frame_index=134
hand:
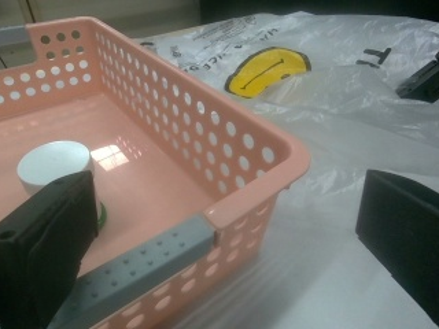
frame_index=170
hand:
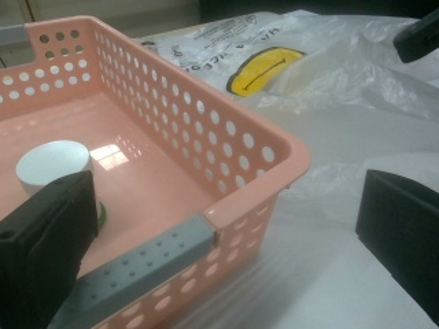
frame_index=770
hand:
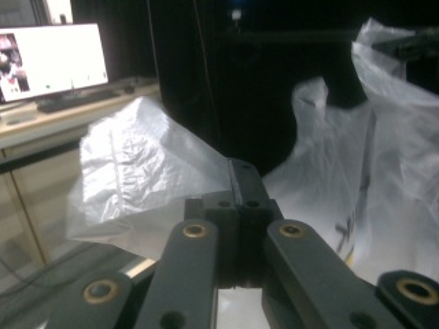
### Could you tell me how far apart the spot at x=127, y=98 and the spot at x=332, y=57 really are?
approx. 43.1 in

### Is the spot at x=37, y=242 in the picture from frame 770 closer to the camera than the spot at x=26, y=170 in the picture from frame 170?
no

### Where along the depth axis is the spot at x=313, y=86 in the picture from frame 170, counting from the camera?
approx. 13.9 in

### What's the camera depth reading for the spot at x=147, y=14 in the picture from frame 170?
approx. 63.5 in

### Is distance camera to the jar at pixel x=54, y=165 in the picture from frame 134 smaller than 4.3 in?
no

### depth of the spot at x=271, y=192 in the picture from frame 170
approx. 4.8 in

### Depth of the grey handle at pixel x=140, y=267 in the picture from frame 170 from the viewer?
approx. 3.6 in

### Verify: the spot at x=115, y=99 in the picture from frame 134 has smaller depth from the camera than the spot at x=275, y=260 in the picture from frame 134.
no

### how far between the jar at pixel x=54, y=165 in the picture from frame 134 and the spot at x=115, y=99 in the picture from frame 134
approx. 6.5 in

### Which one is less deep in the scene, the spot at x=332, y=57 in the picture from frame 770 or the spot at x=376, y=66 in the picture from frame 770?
the spot at x=376, y=66 in the picture from frame 770

